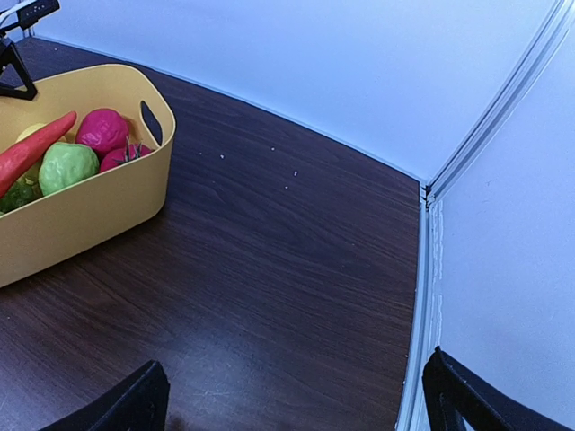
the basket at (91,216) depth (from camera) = 245 mm.
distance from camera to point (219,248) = 343 mm.
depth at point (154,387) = 84 mm.
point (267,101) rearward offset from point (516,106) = 182 mm.
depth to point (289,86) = 531 mm.
